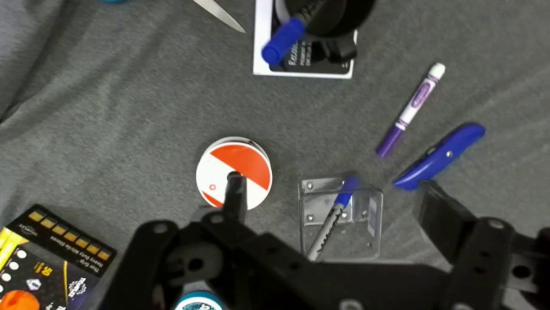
**what depth is the black box at pixel 50,258 at
[A] 0.189 m
[B] 0.402 m**
[B]

**Determine the distance from the black-and-white slab at pixel 306,62 to the black box at pixel 50,258.
[A] 0.202 m
[B] 0.408 m**
[B]

**distance the purple marker at pixel 411,110 and point 283,169
[A] 0.095 m
[B] 0.048 m
[C] 0.371 m
[D] 0.188 m**
[D]

**Roughly how far is point 324,256 from point 188,198 in the actual scene?
[A] 1.662 m
[B] 0.440 m
[C] 0.226 m
[D] 0.855 m**
[C]

**How far is the black-and-white slab at pixel 306,62 from me, looking through this camera?
[A] 0.814 m
[B] 0.191 m
[C] 1.679 m
[D] 0.395 m**
[D]

**For this image, is point 283,169 less than 0.7 m away from the camera?
[A] Yes
[B] No**
[A]

**Is point 324,256 more in the foreground than the purple marker at pixel 411,110?
[A] Yes
[B] No**
[B]

